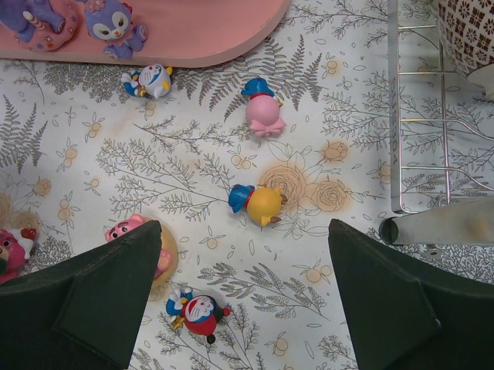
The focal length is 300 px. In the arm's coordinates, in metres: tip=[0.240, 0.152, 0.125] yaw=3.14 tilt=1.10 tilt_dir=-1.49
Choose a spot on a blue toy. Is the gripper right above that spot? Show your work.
Blue toy: pixel (256, 86)
Going straight down, the gripper lands at: (267, 239)
Gap right in the picture ≈ -0.005 m
Gap up in the picture ≈ 0.130 m
Picture right, in the arm's axes = (cos(yaw), sin(yaw)) = (cos(3.14), sin(3.14)) = (-1.000, 0.002)
Picture up, in the arm's axes = (-sin(yaw), cos(yaw)) = (-0.002, -1.000)
Move = gap right · picture right + gap up · picture up = -0.005 · (-1.000, 0.002) + 0.130 · (-0.002, -1.000) = (0.005, -0.130) m
Target = tip + move = (0.240, 0.152) + (0.005, -0.130) = (0.245, 0.022) m
Distance to move = √(0.005² + (-0.130)²) = 0.130 m
Lined up (within 0.02 m)? 0.130 ≥ 0.02, so no
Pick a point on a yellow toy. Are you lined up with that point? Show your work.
Yellow toy: pixel (263, 202)
Going straight down, the gripper lands at: (267, 239)
Gap right in the picture ≈ 0.000 m
Gap up in the picture ≈ 0.027 m
Picture right, in the arm's axes = (cos(yaw), sin(yaw)) = (cos(3.14), sin(3.14)) = (-1.000, 0.002)
Picture up, in the arm's axes = (-sin(yaw), cos(yaw)) = (-0.002, -1.000)
Move = gap right · picture right + gap up · picture up = 0.000 · (-1.000, 0.002) + 0.027 · (-0.002, -1.000) = (0.000, -0.027) m
Target = tip + move = (0.240, 0.152) + (0.000, -0.027) = (0.240, 0.125) m
Distance to move = √(0.000² + (-0.027)²) = 0.027 m
Lined up (within 0.02 m)? 0.027 ≥ 0.02, so no
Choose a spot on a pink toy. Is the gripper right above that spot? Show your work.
Pink toy: pixel (16, 242)
Going straight down, the gripper lands at: (267, 239)
Gap right in the picture ≈ -0.226 m
Gap up in the picture ≈ -0.002 m
Picture right, in the arm's axes = (cos(yaw), sin(yaw)) = (cos(3.14), sin(3.14)) = (-1.000, 0.002)
Picture up, in the arm's axes = (-sin(yaw), cos(yaw)) = (-0.002, -1.000)
Move = gap right · picture right + gap up · picture up = -0.226 · (-1.000, 0.002) + (-0.002) · (-0.002, -1.000) = (0.226, 0.002) m
Target = tip + move = (0.240, 0.152) + (0.226, 0.002) = (0.466, 0.154) m
Distance to move = √(0.226² + 0.002²) = 0.226 m
Lined up (within 0.02 m)? 0.226 ≥ 0.02, so no
